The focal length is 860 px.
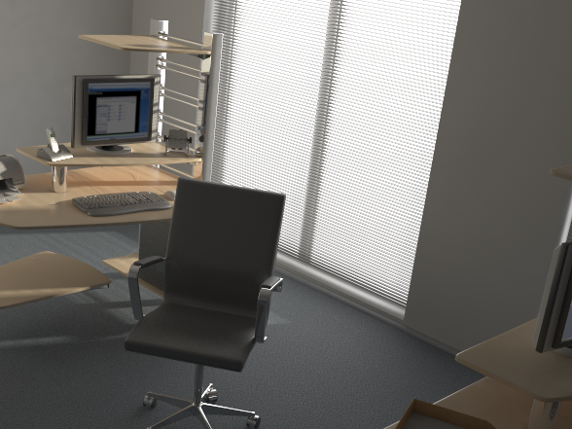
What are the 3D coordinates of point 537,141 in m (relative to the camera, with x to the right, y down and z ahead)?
(1.25, -0.36, 4.34)

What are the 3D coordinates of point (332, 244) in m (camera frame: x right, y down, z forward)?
(0.29, 0.19, 5.51)

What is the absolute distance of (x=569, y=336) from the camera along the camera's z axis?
2.81 meters

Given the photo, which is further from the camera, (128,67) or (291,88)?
(128,67)

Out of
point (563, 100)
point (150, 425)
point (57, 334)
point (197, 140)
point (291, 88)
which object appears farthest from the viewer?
point (291, 88)

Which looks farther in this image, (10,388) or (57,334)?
(57,334)

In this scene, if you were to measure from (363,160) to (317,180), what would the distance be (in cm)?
40

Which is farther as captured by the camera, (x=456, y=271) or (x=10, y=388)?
(x=456, y=271)

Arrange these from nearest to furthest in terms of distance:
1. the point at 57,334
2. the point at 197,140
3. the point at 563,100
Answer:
the point at 563,100
the point at 57,334
the point at 197,140

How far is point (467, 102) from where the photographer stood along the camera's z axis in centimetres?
459

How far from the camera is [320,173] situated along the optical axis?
18.5 feet

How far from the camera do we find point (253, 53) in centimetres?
574

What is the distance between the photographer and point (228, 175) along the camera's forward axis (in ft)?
20.1

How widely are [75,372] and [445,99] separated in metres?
2.39

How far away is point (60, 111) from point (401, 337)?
9.85 feet

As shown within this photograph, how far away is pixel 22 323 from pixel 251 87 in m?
2.21

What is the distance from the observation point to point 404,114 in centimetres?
511

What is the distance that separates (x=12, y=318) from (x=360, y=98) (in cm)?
241

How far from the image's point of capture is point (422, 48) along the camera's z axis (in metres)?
4.96

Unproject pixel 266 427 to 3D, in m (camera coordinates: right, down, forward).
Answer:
(-0.09, 0.97, 3.88)

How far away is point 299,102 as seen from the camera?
5683 millimetres

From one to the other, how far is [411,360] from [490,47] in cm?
170

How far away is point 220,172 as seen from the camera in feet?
20.2
